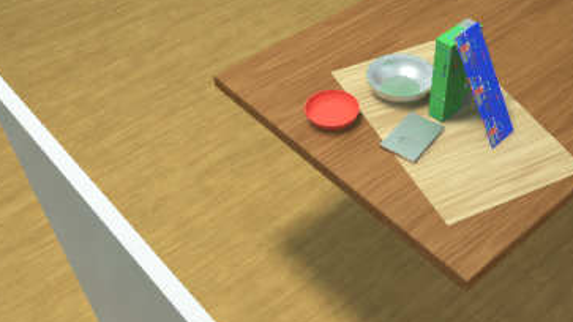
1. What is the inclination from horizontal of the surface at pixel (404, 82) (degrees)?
2
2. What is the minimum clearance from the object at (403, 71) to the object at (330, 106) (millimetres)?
38
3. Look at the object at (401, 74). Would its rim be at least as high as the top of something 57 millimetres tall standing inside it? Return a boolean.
false
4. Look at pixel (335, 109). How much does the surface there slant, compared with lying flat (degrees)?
1
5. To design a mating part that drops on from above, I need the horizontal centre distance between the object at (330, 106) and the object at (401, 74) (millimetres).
150
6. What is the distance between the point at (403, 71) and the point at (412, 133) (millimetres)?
176
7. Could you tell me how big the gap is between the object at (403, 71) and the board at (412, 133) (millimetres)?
20
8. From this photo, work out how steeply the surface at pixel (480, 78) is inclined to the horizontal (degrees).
59
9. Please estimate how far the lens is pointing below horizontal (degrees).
45
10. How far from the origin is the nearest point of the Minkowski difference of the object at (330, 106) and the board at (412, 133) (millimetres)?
65
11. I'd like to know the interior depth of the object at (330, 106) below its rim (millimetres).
18
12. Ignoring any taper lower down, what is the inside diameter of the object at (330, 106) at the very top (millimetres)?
94
